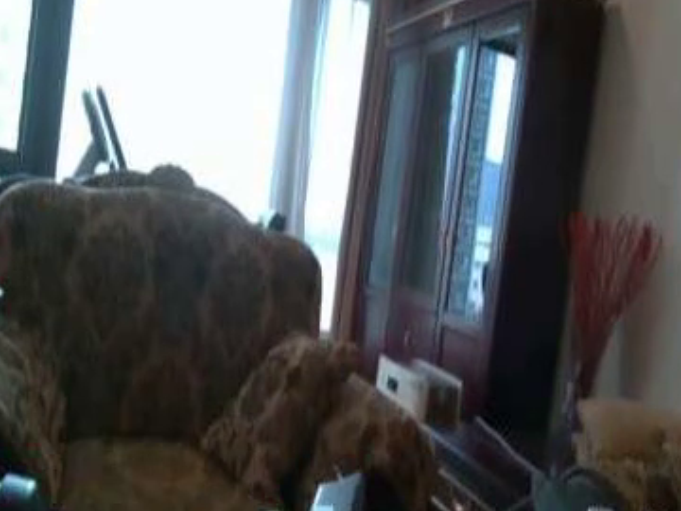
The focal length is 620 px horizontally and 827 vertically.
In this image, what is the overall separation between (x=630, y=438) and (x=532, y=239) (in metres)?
1.067

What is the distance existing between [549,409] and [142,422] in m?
1.956

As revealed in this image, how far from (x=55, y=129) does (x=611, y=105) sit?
321.8cm

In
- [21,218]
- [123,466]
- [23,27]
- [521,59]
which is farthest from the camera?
[23,27]

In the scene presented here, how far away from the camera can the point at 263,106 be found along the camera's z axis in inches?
172.20

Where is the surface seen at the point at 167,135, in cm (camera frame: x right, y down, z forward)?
(-109.6, -57.3, 416.6)

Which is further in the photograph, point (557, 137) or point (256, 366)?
point (557, 137)

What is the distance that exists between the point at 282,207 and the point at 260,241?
85.94 inches

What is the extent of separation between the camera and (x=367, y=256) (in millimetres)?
4277

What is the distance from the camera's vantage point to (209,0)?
4221mm

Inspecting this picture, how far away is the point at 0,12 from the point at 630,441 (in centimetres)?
380.2

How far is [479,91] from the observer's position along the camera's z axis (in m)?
3.146

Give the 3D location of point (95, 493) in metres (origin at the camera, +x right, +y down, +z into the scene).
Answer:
(-0.545, 0.403, 1.431)

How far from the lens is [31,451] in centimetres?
124.5

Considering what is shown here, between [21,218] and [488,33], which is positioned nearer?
[21,218]

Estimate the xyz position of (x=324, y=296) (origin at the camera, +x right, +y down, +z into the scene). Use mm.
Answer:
(-98, 219, 4384)

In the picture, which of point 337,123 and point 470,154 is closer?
point 470,154

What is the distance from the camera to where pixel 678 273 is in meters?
2.351

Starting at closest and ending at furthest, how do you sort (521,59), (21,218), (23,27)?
(21,218), (521,59), (23,27)

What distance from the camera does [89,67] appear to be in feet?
13.151

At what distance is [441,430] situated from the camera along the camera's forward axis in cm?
235.6

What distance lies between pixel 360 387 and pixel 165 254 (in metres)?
0.704

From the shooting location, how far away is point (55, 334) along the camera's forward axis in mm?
1828
